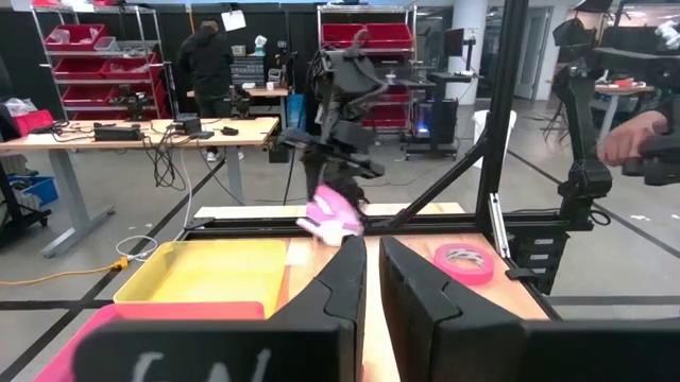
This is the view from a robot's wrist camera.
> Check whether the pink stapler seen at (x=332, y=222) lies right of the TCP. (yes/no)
No.
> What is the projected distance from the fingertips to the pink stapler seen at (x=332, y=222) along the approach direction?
Around 13.9 in to go.
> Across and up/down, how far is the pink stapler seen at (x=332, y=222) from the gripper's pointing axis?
It's 1.1 in to the left and 5.9 in down in the gripper's frame.
